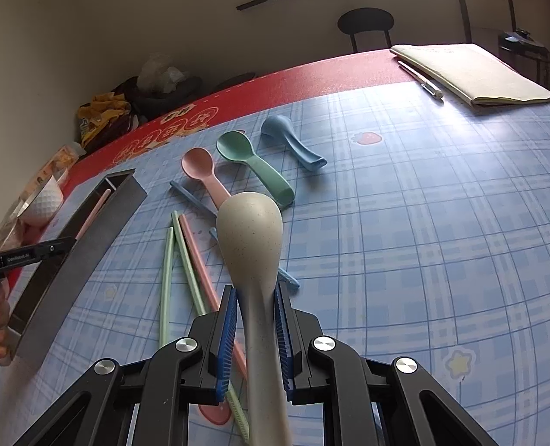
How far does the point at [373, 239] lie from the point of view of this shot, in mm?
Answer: 166
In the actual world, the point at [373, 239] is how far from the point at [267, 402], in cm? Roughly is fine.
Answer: 12
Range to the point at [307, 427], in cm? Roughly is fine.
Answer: 10
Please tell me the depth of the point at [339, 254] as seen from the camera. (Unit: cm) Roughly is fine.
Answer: 17
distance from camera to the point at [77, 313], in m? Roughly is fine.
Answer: 0.22
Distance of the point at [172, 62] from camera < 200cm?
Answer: yes
